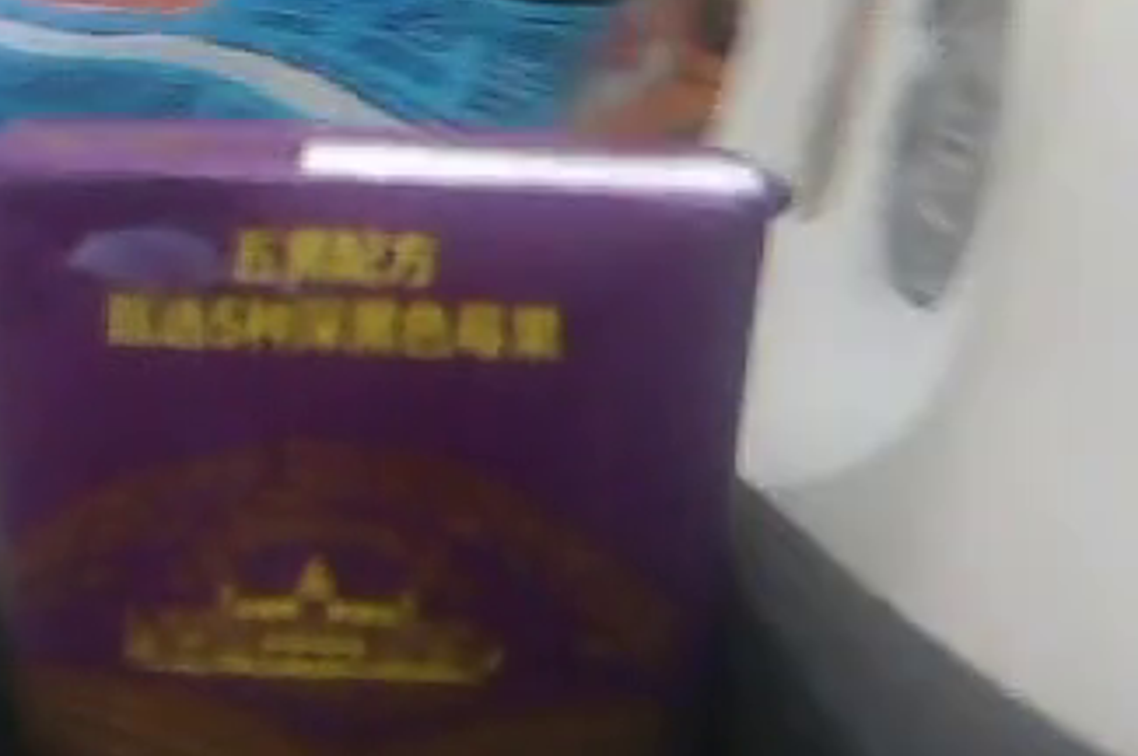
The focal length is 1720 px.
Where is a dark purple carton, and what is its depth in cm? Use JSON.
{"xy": [348, 558], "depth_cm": 9.6}
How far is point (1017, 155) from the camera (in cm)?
34.8
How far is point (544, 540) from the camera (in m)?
0.096
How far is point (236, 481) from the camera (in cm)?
9.5
